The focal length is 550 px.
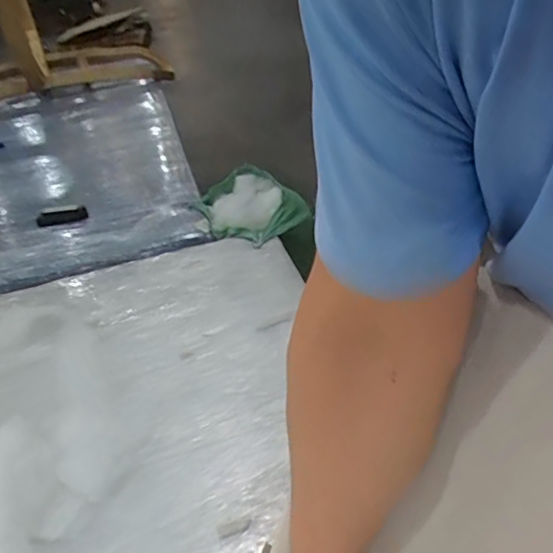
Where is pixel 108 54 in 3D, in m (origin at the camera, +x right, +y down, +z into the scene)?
(-0.756, -1.001, 2.458)

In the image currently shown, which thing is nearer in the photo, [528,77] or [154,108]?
[528,77]

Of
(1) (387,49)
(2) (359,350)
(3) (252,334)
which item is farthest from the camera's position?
(3) (252,334)

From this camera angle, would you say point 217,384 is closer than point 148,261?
Yes

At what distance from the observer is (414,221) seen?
26.4 centimetres

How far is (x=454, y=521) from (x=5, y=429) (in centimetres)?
60.8

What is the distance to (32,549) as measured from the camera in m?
0.603

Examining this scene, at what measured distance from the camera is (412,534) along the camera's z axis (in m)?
0.389

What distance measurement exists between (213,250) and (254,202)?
0.171m

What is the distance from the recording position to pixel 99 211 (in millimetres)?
1257

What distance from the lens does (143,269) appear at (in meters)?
1.060

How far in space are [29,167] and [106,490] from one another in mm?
1238

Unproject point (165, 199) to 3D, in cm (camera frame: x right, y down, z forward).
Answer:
(-25.8, -17.8, 126.8)

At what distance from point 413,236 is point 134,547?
20.30 inches

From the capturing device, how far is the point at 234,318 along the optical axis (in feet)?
2.994

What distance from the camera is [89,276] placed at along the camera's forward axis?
3.465 ft

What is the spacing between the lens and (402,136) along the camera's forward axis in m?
0.247

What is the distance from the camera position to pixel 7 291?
41.08 inches

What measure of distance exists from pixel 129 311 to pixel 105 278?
144 mm

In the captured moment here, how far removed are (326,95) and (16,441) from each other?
0.655 metres

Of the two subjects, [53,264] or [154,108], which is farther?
[154,108]

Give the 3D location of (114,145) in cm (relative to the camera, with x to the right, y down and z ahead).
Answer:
(-49.5, -40.0, 166.9)

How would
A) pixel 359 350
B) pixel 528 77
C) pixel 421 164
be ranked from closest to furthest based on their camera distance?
pixel 528 77 < pixel 421 164 < pixel 359 350
